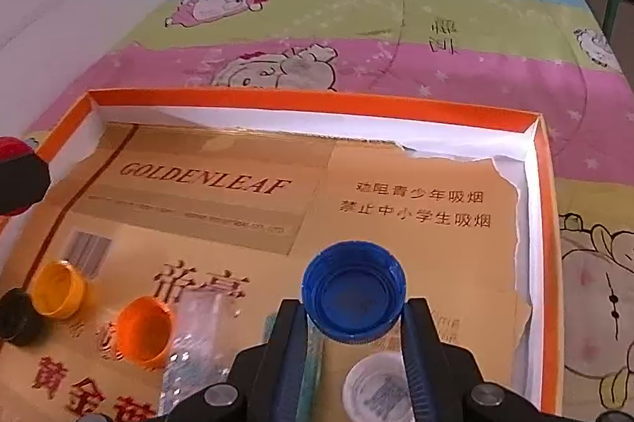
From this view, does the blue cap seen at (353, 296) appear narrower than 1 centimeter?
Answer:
No
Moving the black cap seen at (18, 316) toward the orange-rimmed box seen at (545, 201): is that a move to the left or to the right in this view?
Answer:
Right
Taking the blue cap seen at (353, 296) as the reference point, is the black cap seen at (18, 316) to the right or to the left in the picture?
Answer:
Left
